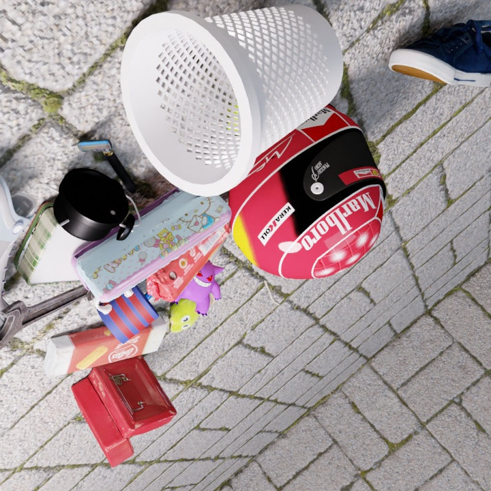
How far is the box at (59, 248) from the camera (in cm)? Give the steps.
Edges: (51, 202), (22, 275)
Physical size: about 11.0 cm
Size in pixels = sqrt((51 - 22)^2 + (275 - 202)^2) = 79 px
Focal length: about 630 px
Distance = focal length * physical size / size in pixels = 630 * 11.0 / 79 = 87.7 cm
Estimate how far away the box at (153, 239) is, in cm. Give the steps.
Edges: (80, 281), (226, 203)
Physical size: about 22.3 cm
Size in pixels = sqrt((226 - 80)^2 + (281 - 203)^2) = 166 px
Distance = focal length * physical size / size in pixels = 630 * 22.3 / 166 = 84.6 cm
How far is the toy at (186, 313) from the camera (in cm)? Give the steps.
Edges: (182, 299), (182, 331)
Physical size: about 6.3 cm
Size in pixels = 331 - 299 = 32 px
Distance = focal length * physical size / size in pixels = 630 * 6.3 / 32 = 124.0 cm
